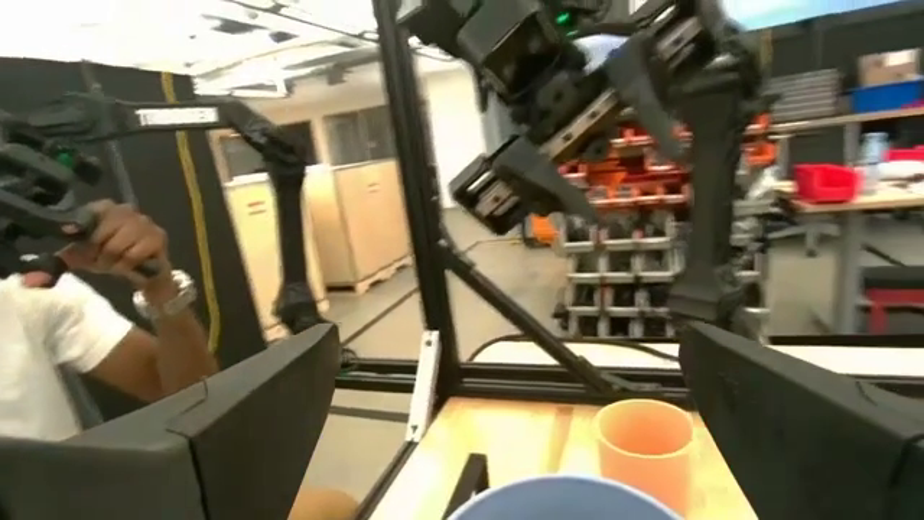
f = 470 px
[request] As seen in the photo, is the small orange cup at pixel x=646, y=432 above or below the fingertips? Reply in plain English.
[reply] The small orange cup at pixel x=646, y=432 appears below the fingertips in the photo.
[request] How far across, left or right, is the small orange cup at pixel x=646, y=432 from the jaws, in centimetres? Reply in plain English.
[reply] 14.3 cm right to line up with the small orange cup at pixel x=646, y=432.
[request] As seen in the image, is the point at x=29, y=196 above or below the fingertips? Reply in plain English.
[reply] In the image, the point at x=29, y=196 is above the fingertips.
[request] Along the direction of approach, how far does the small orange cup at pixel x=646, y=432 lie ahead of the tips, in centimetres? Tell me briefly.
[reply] 21.9 cm along the approach axis.
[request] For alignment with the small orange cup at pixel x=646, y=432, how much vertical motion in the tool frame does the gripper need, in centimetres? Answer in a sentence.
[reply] Offset is 21.6 cm down.
